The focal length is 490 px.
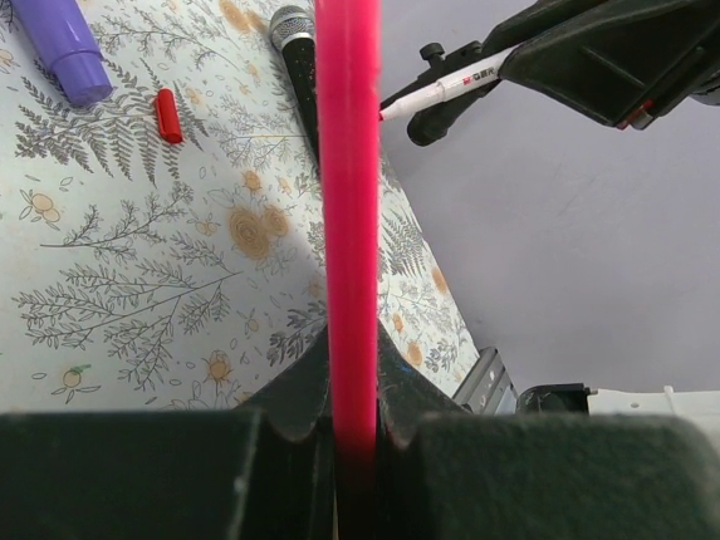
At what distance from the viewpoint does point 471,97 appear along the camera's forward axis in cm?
57.6

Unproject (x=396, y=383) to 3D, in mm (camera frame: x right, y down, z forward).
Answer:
(7, 21, 92)

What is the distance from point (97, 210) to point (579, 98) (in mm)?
264

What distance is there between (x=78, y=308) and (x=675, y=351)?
683 mm

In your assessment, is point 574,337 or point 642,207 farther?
point 574,337

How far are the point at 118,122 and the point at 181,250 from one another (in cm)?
9.3

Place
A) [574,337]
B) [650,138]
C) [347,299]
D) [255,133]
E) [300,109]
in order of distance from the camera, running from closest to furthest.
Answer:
1. [347,299]
2. [255,133]
3. [300,109]
4. [650,138]
5. [574,337]

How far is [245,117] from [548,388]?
374mm

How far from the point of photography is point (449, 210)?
73.6 centimetres

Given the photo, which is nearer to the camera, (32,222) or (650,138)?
(32,222)

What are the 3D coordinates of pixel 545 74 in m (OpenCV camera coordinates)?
(0.083, -0.087, 0.218)

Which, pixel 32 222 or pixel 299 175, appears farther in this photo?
pixel 299 175

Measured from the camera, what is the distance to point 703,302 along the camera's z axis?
614 mm

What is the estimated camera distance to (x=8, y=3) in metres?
0.283

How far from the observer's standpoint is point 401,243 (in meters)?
0.632

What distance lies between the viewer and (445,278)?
0.755 m

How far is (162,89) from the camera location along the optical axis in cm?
35.5

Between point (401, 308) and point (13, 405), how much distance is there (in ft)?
1.317

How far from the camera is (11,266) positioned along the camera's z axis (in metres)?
0.229

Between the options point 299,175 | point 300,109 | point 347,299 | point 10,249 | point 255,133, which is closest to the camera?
point 347,299

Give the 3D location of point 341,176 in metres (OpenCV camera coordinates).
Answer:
(-0.002, -0.010, 0.053)

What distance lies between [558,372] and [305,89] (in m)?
0.517

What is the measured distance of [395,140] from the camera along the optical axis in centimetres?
75.6
